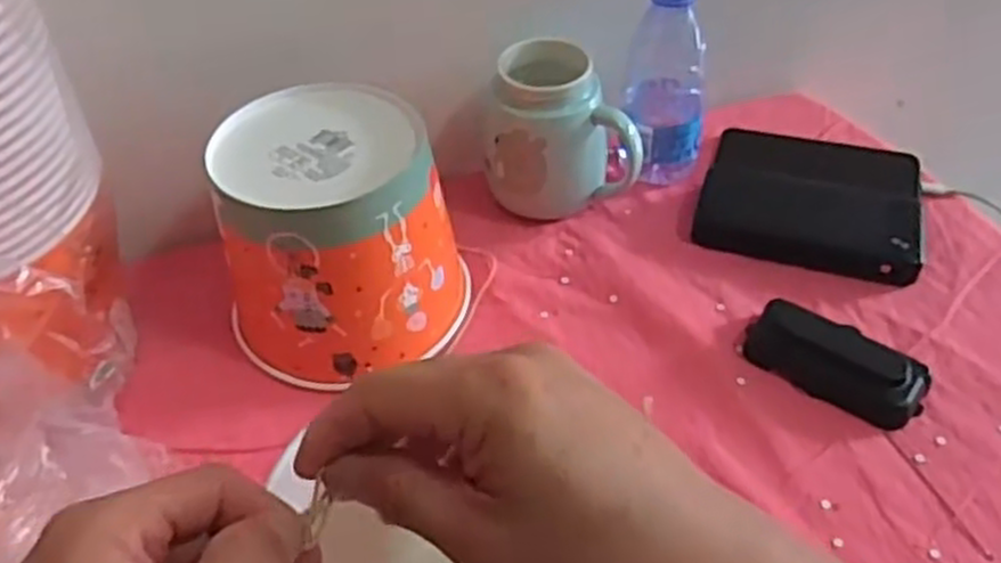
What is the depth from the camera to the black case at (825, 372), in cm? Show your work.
Edges: (749, 323), (922, 410)
Real size parallel to the image plane ≈ 12.2 cm
Size in pixels = √((922 - 749)² + (410 - 323)²) = 194 px
Focal length ≈ 890 px
Depth = focal length × real size / size in pixels = 890 × 12.2 / 194 = 56.0 cm
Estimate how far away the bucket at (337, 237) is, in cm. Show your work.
Edges: (288, 87), (374, 370)
Real size parallel to the image plane ≈ 18.9 cm
Size in pixels = √((374 - 288)² + (370 - 87)²) = 296 px
Depth = focal length × real size / size in pixels = 890 × 18.9 / 296 = 56.8 cm
